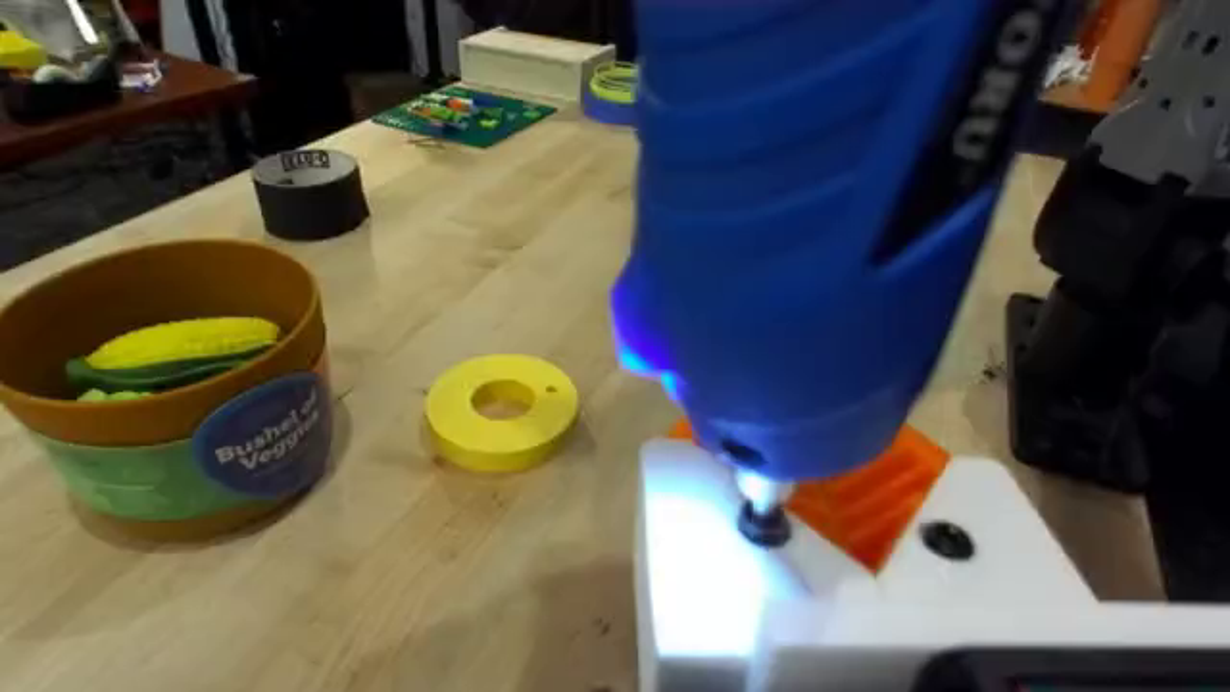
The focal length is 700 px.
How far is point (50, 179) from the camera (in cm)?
273.4
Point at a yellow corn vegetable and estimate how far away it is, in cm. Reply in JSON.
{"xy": [177, 350], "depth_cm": 34.3}
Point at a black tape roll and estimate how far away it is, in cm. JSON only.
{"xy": [310, 193], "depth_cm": 56.5}
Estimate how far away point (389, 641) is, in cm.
30.3
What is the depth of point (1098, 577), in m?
0.35
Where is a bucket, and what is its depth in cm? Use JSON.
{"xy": [183, 443], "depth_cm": 29.2}
